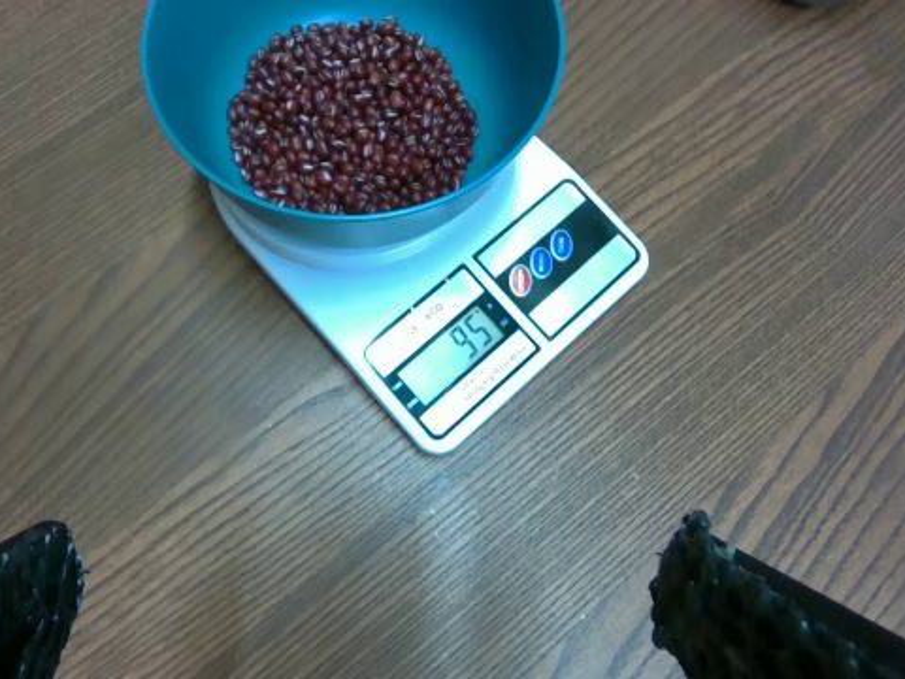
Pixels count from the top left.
<question>How far is the teal bowl near (496,36) from the fingertips, broken down into sideways, up-down and forward-back, in centimetres?</question>
<answer>right by 5.4, up by 7.5, forward by 24.6</answer>
<question>What lateral offset do the fingertips have to make up to be aligned with the white scale near (449,310), in centimetres?</question>
<answer>right by 3.3</answer>
<question>I'd like the distance from the camera to the white scale near (449,310). In centimetres, please.</question>
<answer>29.1</answer>
